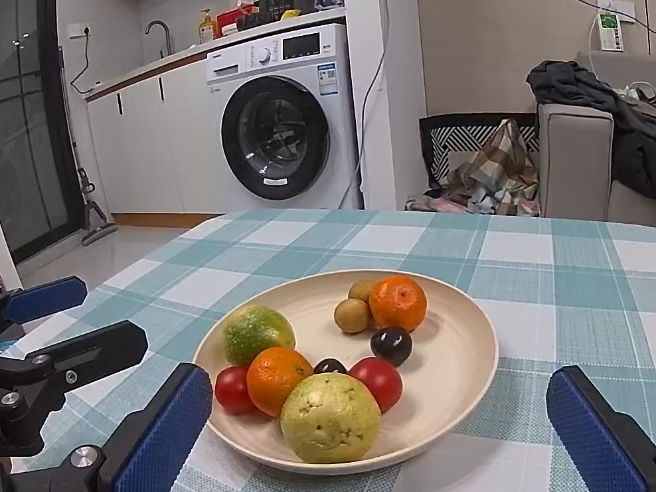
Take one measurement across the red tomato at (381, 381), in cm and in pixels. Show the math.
Real size ≈ 3.1 cm
Opposite edges: (362, 359), (397, 401)
Size in pixels = √((397 - 362)² + (401 - 359)²) = 55 px
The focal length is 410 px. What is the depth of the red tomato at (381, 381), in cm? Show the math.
Depth = focal length · real size / size in pixels = 410 · 3.1 / 55 = 23.1 cm
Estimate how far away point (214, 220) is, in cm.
60.5
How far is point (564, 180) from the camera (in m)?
1.012
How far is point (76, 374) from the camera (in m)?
0.117
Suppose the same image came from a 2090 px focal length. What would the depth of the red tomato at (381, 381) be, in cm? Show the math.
Depth = focal length · real size / size in pixels = 2090 · 3.1 / 55 = 117.8 cm
